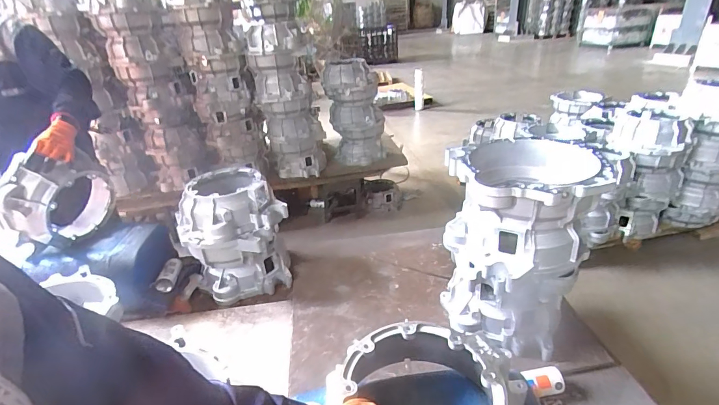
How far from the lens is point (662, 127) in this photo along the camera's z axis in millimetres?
1784

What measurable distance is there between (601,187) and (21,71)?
1.739 metres

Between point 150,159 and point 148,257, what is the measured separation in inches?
47.72

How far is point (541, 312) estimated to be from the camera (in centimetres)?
101.5

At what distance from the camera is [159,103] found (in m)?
2.151

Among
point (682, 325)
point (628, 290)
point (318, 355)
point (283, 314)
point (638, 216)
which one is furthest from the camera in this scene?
point (638, 216)

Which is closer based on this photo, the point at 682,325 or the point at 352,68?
the point at 682,325

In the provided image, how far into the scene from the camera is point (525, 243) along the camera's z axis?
0.890 m

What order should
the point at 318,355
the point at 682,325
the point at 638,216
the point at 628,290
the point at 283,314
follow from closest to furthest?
the point at 318,355, the point at 283,314, the point at 682,325, the point at 628,290, the point at 638,216

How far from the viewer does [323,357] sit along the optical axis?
107.8 cm

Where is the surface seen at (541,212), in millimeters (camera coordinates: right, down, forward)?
(399, 22, 828)

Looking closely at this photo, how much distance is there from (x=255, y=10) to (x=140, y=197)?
52.41 inches

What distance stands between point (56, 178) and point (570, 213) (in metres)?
1.408

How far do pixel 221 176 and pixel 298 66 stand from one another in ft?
3.140

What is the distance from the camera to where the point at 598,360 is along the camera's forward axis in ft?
3.289

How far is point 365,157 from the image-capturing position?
246.7cm

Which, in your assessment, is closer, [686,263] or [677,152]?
[677,152]

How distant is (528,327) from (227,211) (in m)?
0.952

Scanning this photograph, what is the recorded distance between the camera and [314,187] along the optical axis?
248.3cm

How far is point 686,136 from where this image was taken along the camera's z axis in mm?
1834

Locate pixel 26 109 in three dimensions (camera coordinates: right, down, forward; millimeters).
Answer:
(-1101, -308, 1246)

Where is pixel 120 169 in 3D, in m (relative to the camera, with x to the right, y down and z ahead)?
(-1.460, -0.201, 2.304)
